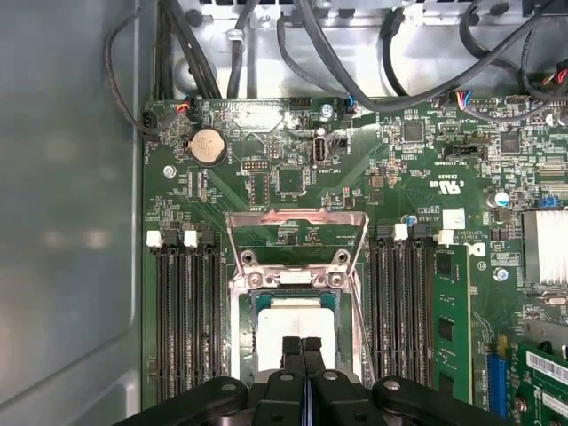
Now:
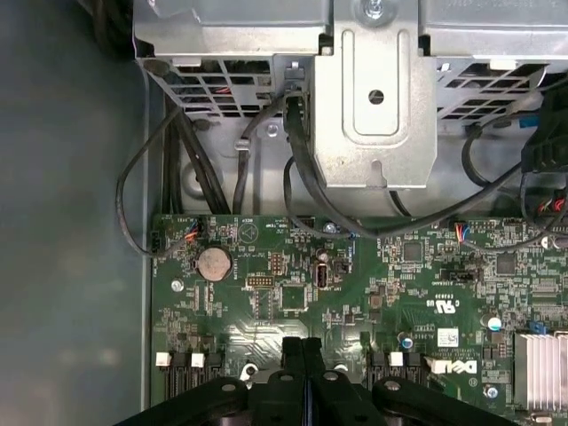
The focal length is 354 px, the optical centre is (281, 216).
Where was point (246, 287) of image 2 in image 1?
[241, 171]
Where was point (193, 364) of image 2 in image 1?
[187, 243]
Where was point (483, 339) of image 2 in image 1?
[490, 220]
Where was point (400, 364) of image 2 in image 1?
[405, 237]
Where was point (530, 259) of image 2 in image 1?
[535, 137]
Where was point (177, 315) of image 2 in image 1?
[169, 203]
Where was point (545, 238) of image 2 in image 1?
[549, 114]
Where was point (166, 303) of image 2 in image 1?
[158, 191]
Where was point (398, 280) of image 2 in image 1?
[399, 160]
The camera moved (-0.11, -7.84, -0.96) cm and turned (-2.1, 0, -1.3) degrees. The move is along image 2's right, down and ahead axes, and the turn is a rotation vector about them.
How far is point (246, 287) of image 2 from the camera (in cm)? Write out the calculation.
Same point in image 1: (241, 171)
Lens distortion: small
Corrected for the turn = (241, 171) rotated by (2.1, 0, 1.3) degrees = (242, 157)
Disparity in y = 157 - 287 = -130 px
Pixels from centre = 157 - 216 = -59 px
Depth = (focal length * move down - pixels from centre * move ahead) / disparity = (354 * (-7.84) - (-59) * (-0.96)) / (-130) = (-2775.36 - 56.64) / (-130) = -2832 / (-130) = 21.8 cm
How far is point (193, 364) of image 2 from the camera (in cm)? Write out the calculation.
Same point in image 1: (187, 243)
Lens distortion: small
Corrected for the turn = (187, 243) rotated by (2.1, 0, 1.3) degrees = (187, 228)
Disparity in y = 228 - 364 = -136 px
Pixels from centre = 228 - 216 = 12 px
Depth = (focal length * move down - pixels from centre * move ahead) / disparity = (354 * (-7.84) - 12 * (-0.96)) / (-136) = (-2775.36 - (-11.52)) / (-136) = -2763.84 / (-136) = 20.3 cm
